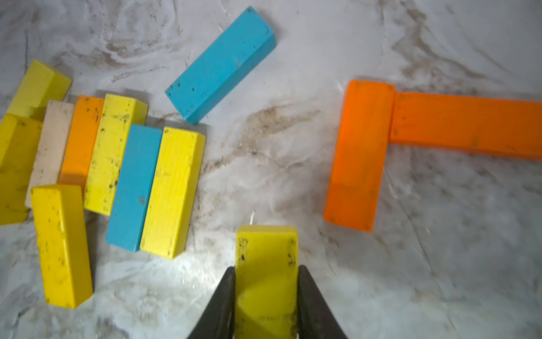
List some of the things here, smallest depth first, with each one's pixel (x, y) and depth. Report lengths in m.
orange wooden block: [352, 196]; 0.119 m
blue wooden block: [249, 39]; 0.140 m
blue wooden block: [127, 219]; 0.147 m
orange wooden block: [88, 112]; 0.159 m
beige wooden block: [47, 164]; 0.162 m

